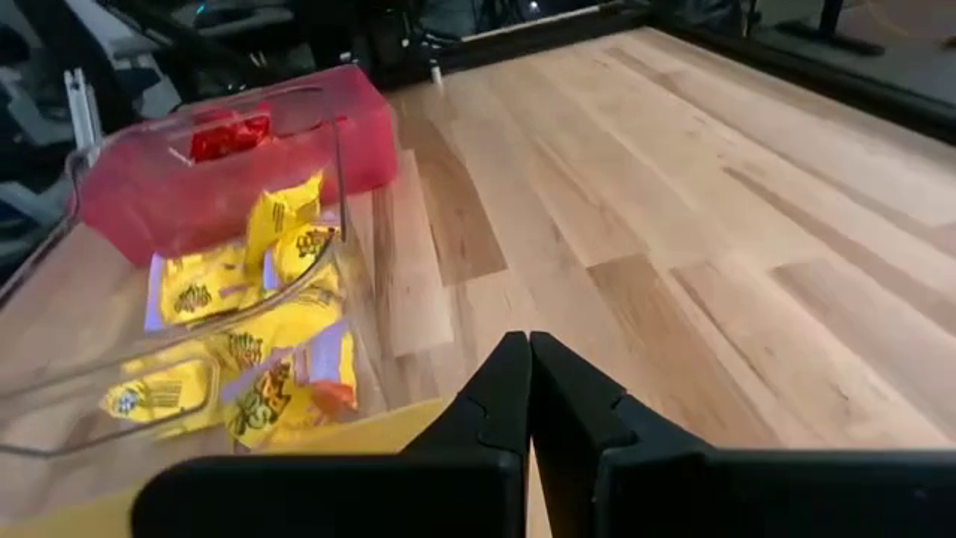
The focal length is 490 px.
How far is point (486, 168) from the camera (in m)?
0.431
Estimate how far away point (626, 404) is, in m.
0.071
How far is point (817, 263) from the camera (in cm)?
26.9
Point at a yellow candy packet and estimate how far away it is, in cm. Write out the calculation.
Pixel: (287, 208)
Opposite edges: (246, 245), (320, 173)
Size in pixels = √((320 − 246)² + (245 − 173)²) = 103 px
Real size ≈ 6.9 cm
Depth = focal length × real size ÷ size in pixels = 490 × 6.9 ÷ 103 = 32.8 cm
